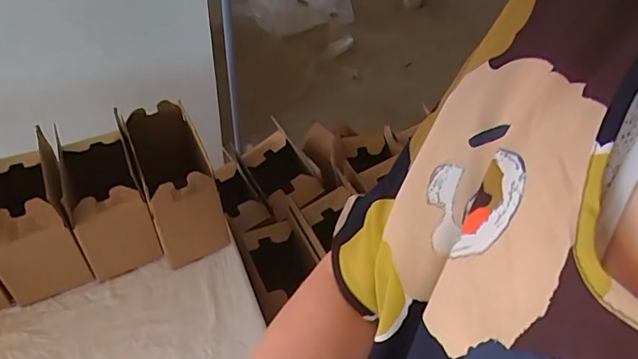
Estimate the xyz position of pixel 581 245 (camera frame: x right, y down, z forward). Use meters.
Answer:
(0.094, 0.024, 0.179)

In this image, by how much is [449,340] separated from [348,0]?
230.3cm

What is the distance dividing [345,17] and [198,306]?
1.946m

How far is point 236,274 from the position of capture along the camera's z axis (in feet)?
2.720

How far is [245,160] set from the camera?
117.4cm

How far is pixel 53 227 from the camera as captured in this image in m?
0.699

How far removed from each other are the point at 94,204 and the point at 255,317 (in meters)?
0.292

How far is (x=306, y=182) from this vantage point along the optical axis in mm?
1075

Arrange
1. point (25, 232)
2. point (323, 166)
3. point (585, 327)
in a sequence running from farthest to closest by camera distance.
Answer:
point (323, 166) > point (25, 232) > point (585, 327)

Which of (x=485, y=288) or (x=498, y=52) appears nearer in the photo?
(x=485, y=288)

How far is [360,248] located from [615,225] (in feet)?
0.638

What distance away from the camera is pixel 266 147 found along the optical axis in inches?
45.67

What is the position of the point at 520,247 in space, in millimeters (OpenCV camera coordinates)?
(87, 29, 216)

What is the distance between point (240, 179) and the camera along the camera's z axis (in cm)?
114.9

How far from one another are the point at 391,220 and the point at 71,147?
2.262 feet

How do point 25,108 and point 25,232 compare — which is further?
point 25,108

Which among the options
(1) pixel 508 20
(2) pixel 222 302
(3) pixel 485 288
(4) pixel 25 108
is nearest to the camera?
(3) pixel 485 288

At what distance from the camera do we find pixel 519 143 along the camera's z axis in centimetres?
23.1

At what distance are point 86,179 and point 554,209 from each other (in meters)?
0.815

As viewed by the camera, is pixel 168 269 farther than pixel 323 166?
No

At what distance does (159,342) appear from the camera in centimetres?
72.1

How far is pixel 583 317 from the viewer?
0.608 ft

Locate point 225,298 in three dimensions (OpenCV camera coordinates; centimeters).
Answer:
(-14.6, 18.6, 78.6)
